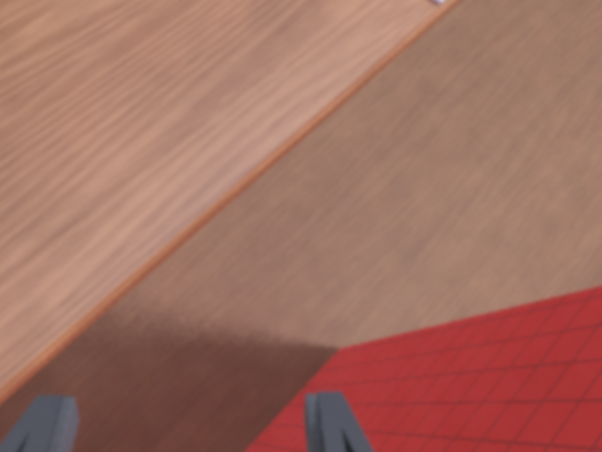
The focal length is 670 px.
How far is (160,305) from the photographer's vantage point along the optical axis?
41.94 inches

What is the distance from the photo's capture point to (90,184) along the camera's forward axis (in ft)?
0.754

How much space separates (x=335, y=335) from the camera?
114.1 cm

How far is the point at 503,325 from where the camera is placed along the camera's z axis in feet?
2.185

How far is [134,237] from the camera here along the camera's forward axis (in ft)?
0.754

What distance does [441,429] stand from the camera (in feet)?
1.898

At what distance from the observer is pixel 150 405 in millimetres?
1023

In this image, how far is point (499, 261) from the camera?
127.5 cm

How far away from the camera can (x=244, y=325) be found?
109.8 cm
